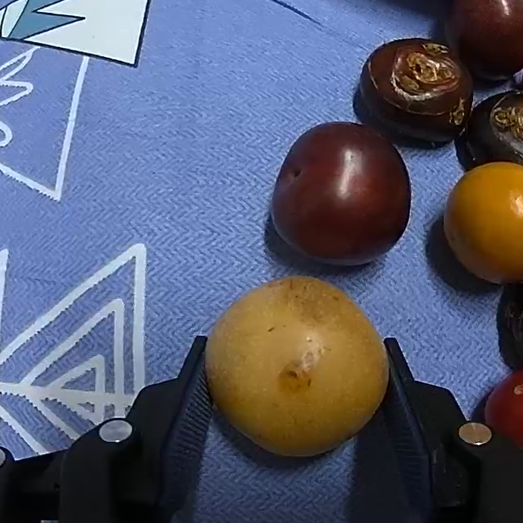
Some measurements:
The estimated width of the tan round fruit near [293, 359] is 4 centimetres.
